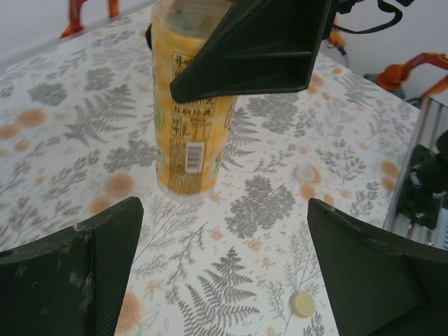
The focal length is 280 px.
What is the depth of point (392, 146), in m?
0.581
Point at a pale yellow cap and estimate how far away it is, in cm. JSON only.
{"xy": [303, 303], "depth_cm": 36.7}
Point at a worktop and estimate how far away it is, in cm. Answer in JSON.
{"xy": [64, 126], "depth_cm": 45.1}
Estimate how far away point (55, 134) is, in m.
0.438
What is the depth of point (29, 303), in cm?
6.5
